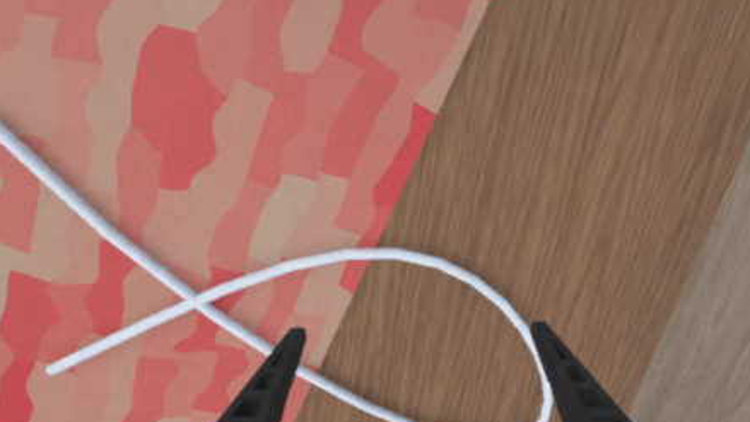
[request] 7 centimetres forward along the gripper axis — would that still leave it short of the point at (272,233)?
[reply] Yes
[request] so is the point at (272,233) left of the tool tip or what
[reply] Yes
